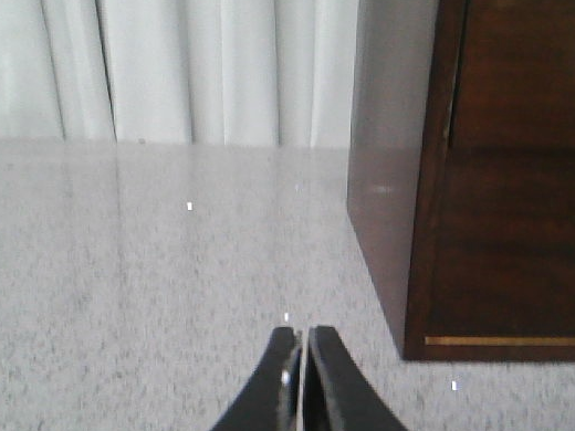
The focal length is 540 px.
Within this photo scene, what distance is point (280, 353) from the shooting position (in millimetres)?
98

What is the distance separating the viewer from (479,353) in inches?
11.40

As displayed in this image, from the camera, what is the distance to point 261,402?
0.082 m

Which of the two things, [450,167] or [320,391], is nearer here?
[320,391]

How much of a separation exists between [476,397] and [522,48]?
165 mm

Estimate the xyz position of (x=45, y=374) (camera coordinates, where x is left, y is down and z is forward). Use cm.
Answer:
(12.1, 8.0, 28.2)

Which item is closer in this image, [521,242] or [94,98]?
[521,242]

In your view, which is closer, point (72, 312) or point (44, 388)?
point (44, 388)

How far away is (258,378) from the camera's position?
0.089 metres

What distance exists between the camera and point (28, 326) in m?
0.324

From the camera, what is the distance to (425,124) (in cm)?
25.0

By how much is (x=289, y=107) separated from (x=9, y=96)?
0.377 m

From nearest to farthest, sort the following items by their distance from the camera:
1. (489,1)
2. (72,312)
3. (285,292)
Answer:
(489,1)
(72,312)
(285,292)

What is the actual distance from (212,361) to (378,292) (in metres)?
0.119

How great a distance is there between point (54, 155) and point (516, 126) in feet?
1.935

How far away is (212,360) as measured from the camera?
0.292 metres

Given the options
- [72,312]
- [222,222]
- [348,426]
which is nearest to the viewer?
[348,426]

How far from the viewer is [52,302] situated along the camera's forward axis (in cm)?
35.0

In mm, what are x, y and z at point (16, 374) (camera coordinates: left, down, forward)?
(137, 80, 282)

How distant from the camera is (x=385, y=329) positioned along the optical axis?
32.2cm

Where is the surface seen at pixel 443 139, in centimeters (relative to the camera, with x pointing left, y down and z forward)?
(-7.3, -3.5, 25.1)

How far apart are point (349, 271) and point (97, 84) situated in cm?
50.4

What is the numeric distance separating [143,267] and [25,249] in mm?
101
